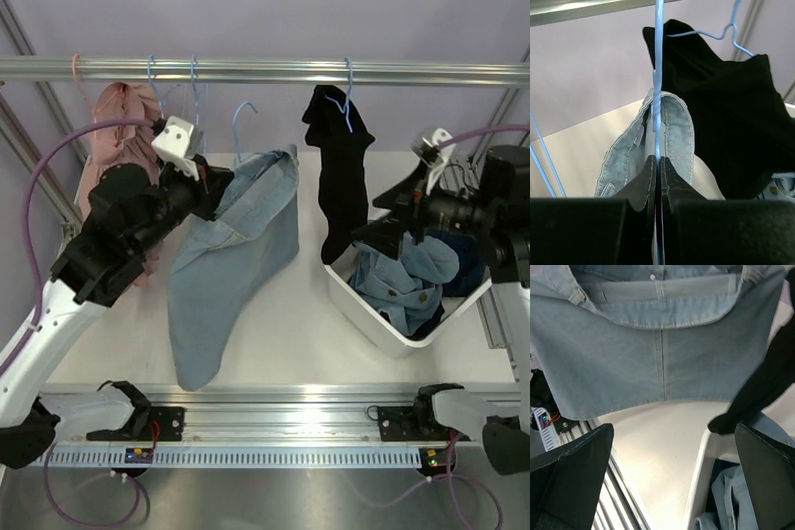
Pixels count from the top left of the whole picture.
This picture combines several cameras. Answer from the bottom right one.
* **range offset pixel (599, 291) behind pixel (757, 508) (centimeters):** 20.1
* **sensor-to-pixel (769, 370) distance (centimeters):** 24.9
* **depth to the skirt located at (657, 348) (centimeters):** 38.6
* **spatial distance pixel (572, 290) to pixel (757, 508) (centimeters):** 31.5
